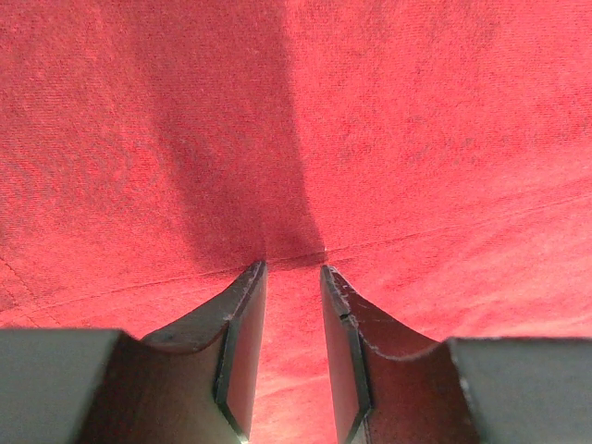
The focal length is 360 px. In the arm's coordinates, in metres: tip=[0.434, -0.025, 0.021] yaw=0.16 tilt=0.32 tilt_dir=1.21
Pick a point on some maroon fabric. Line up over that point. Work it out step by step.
Maroon fabric: pixel (400, 142)
Where the gripper would land: (291, 264)
Gap right in the picture ~ 0.037 m
Gap up in the picture ~ 0.053 m
Picture right, in the arm's axes = (cos(yaw), sin(yaw)) = (cos(0.16), sin(0.16)) = (0.987, 0.159)
Picture up, in the arm's axes = (-sin(yaw), cos(yaw)) = (-0.159, 0.987)
Move = gap right * picture right + gap up * picture up = 0.037 * (0.987, 0.159) + 0.053 * (-0.159, 0.987) = (0.028, 0.058) m
Target = tip + move = (0.434, -0.025) + (0.028, 0.058) = (0.462, 0.033) m
Length of the move = sqrt(0.028**2 + 0.058**2) = 0.064 m
Lined up to begin with (within 0.02 m)? 0.064 >= 0.02, so no
